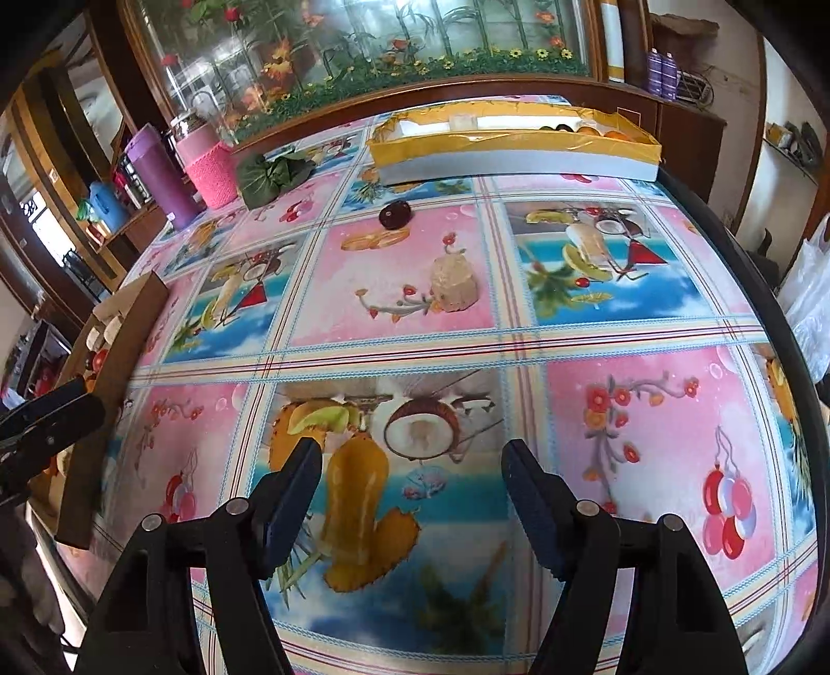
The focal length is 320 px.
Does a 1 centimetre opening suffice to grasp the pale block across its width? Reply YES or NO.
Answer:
NO
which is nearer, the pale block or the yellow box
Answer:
The pale block, I think.
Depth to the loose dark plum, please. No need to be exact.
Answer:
Its depth is about 22 centimetres.
